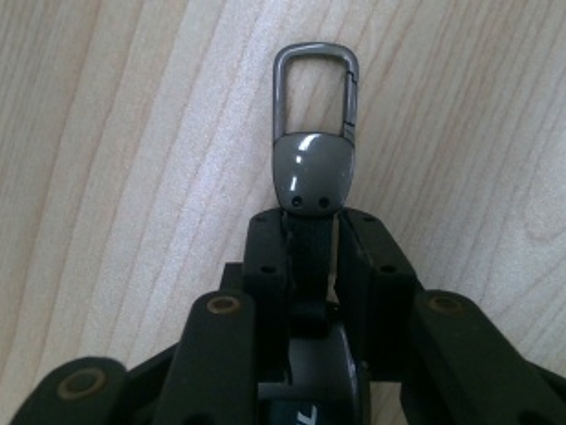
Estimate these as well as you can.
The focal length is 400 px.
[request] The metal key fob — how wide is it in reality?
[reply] around 2.0cm
